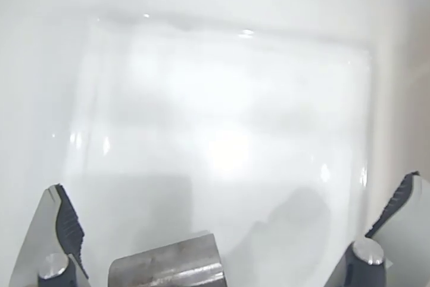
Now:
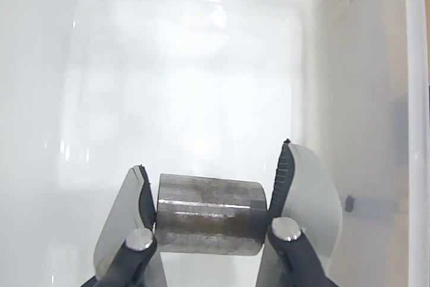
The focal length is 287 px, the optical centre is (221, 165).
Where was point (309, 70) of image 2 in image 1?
[377, 135]
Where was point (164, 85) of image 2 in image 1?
[188, 149]
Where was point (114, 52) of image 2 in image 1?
[127, 105]
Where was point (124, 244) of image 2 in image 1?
on the gripper
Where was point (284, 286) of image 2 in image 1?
on the gripper
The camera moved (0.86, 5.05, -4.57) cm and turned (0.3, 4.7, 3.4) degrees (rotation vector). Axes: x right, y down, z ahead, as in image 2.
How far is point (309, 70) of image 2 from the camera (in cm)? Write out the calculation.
In image 1: (377, 135)
Lens distortion: too large to triangulate
Estimated depth ≈ 21.2 cm
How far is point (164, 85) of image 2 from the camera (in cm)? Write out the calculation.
In image 1: (188, 149)
Lens distortion: small
With the camera's turn undone = (188, 149) rotated by (-0.3, -4.7, -3.4) degrees = (163, 153)
Disparity in y = 153 − 85 = 68 px
Pixels from centre = 153 − 165 = -12 px
Depth = (focal length × move down − pixels from centre × move ahead) ÷ disparity = (287 × 5.05 − (-12) × (-4.57)) ÷ 68 = (1449.35 − 54.84) ÷ 68 = 1394.51 ÷ 68 = 20.5 cm
